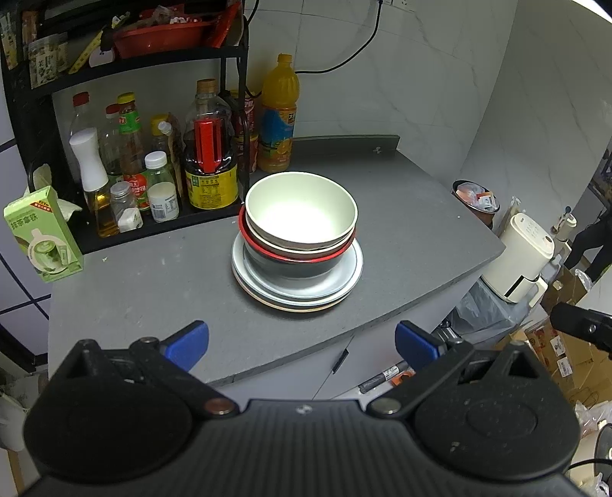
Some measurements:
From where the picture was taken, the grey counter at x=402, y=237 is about 57.0 centimeters away.
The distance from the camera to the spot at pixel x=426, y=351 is 10.3 centimeters.
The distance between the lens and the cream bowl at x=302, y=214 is 43.1 centimeters.
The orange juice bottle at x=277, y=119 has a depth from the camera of 56.5 centimeters.
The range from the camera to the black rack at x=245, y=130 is 43.6 centimeters.
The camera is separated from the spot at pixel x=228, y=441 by 4.7 centimeters.
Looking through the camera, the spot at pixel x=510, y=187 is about 99.8 centimeters away.
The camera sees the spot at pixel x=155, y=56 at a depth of 28.9 centimeters.
